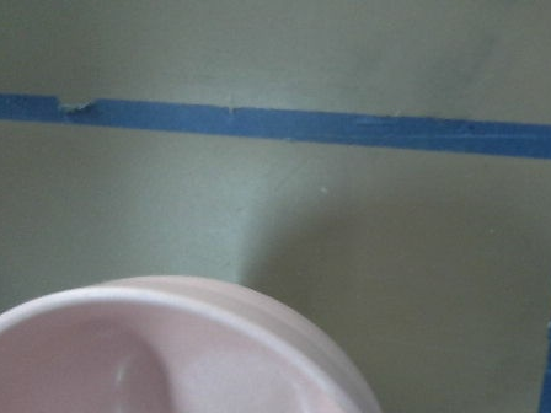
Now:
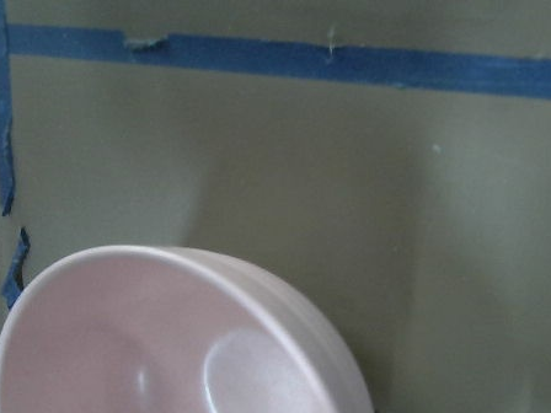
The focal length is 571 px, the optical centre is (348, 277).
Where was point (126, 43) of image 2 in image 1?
[60, 107]
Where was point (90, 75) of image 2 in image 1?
[32, 135]
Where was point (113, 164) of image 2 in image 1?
[58, 210]
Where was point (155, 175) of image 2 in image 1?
[94, 218]
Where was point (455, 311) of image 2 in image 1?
[353, 325]
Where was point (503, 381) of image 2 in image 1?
[397, 382]
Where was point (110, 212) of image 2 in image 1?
[58, 251]
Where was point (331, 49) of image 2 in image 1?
[231, 110]
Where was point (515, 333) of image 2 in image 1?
[403, 342]
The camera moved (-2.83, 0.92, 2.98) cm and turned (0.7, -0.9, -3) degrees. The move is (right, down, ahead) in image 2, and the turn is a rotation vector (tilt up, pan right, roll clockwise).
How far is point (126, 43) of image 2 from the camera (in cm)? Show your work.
Match in image 1: (60, 107)
Lens distortion: small
Corrected for the turn = (60, 107) rotated by (-0.7, 0.9, 3) degrees = (81, 101)
Parallax in y = 101 − 43 = 58 px
Pixels from centre = 101 − 277 = -176 px
Depth = (focal length × move down − pixels from centre × move ahead) ÷ parallax = (571 × 0.92 − (-176) × 2.98) ÷ 58 = (525.32 − (-524.48)) ÷ 58 = 1049.8 ÷ 58 = 18.1 cm
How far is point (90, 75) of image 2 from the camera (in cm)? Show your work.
Match in image 1: (32, 135)
Lens distortion: small
Corrected for the turn = (32, 135) rotated by (-0.7, 0.9, 3) degrees = (52, 128)
Parallax in y = 128 − 75 = 53 px
Pixels from centre = 128 − 277 = -149 px
Depth = (focal length × move down − pixels from centre × move ahead) ÷ parallax = (571 × 0.92 − (-149) × 2.98) ÷ 53 = (525.32 − (-444.02)) ÷ 53 = 969.34 ÷ 53 = 18.3 cm
